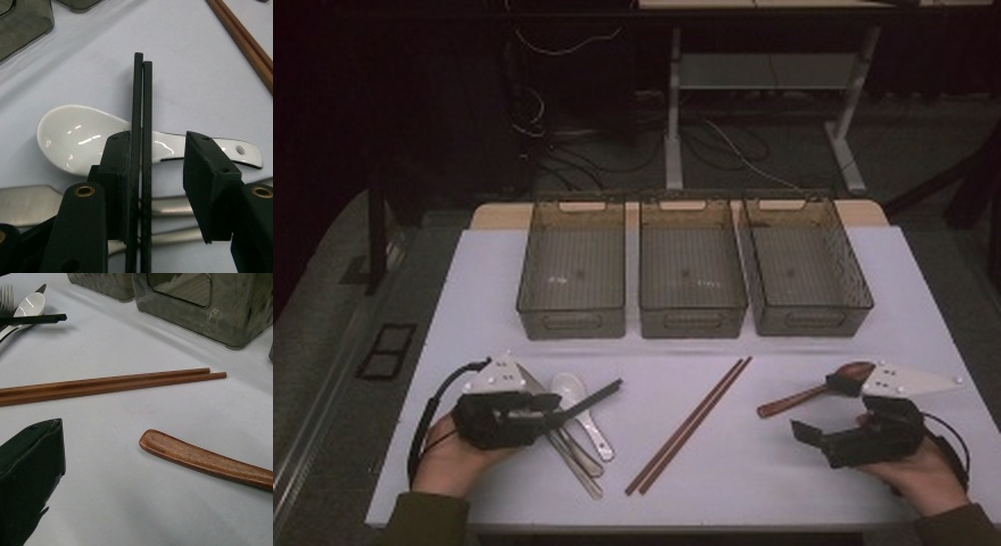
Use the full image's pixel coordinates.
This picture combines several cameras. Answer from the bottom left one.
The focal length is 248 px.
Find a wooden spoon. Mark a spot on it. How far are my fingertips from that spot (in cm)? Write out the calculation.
Where the fingertips would meet: at (171, 423), depth: about 11.2 cm
Wooden spoon: at (217, 463), depth: about 14.9 cm
Ahead = object depth - fingertip depth = 14.9 - 11.2 = 3.7 cm
Right of the fingertips: about 3.1 cm
Down from the fingertips: about 2.6 cm
Distance = sqrt(ahead^2 + right^2 + down^2) = sqrt(3.7^2 + 3.1^2 + 2.6^2) = 5.5 cm
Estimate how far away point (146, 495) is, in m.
0.147
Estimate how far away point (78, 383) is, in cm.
21.6
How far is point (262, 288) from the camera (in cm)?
20.0
